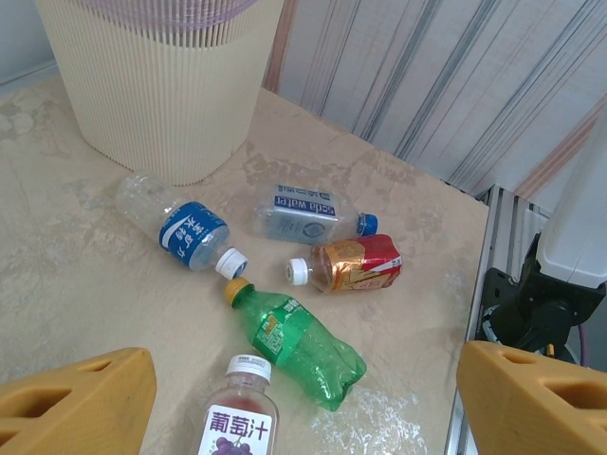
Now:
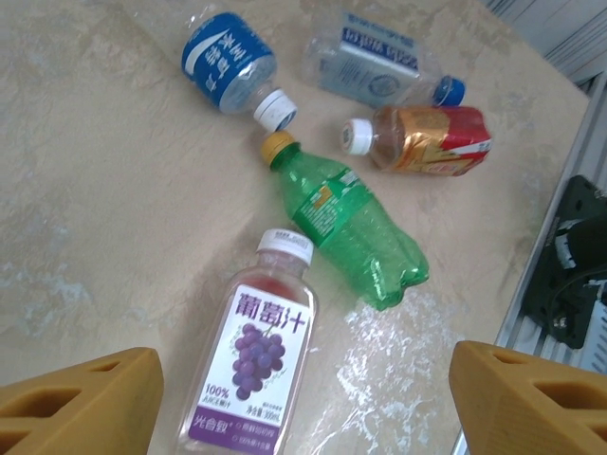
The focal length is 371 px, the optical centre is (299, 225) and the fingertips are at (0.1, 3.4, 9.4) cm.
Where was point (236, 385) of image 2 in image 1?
out of view
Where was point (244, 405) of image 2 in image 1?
out of view
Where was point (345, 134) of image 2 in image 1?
[288, 271]
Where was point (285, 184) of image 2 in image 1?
[246, 317]
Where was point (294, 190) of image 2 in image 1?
[252, 321]
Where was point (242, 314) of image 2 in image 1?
[215, 429]
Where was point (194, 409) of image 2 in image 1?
out of view
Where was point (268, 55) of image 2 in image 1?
[222, 226]
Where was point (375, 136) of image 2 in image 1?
[310, 270]
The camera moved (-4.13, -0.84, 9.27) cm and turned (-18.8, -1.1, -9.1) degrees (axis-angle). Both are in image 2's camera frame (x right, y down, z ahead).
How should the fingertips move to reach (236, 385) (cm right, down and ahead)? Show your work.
Same point in image 1: out of view, so can't triangulate
Estimated depth ≈ 22.3 cm
Right of the camera = (x - centre x) · depth / focal length = (236 - 299) · 22.3 / 371 = -3.8 cm
Down from the camera = (y - centre y) · depth / focal length = (385 - 225) · 22.3 / 371 = 9.6 cm
From the fingertips = (right, down, depth) - fingertips = (-3.8, 9.6, 22.3) - (0.1, 3.4, 9.4) = (-3.9, 6.2, 12.9) cm
Would closing now pinch that exact spot? no
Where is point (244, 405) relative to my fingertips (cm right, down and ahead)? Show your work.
Same point in image 1: out of view, so can't triangulate
Estimated depth ≈ 22.1 cm
Right of the camera = (x - centre x) · depth / focal length = (244 - 299) · 22.1 / 371 = -3.3 cm
Down from the camera = (y - centre y) · depth / focal length = (405 - 225) · 22.1 / 371 = 10.7 cm
From the fingertips = (right, down, depth) - fingertips = (-3.3, 10.7, 22.1) - (0.1, 3.4, 9.4) = (-3.4, 7.3, 12.7) cm
Would closing now pinch that exact spot? no
